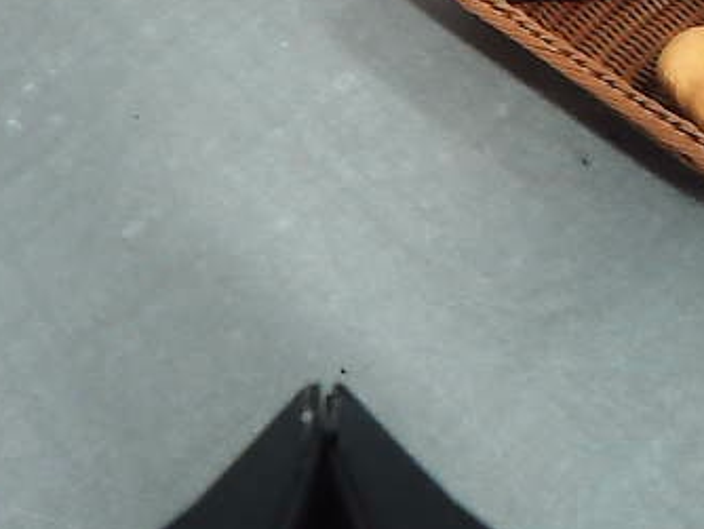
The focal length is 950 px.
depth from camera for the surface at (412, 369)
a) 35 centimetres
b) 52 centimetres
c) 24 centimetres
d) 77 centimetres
b
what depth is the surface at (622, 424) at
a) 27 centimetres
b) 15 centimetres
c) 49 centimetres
c
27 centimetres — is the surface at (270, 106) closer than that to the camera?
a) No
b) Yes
a
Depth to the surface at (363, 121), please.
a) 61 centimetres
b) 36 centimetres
a
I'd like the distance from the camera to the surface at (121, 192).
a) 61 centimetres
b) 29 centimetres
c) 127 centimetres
a
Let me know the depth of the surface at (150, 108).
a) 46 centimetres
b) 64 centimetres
b
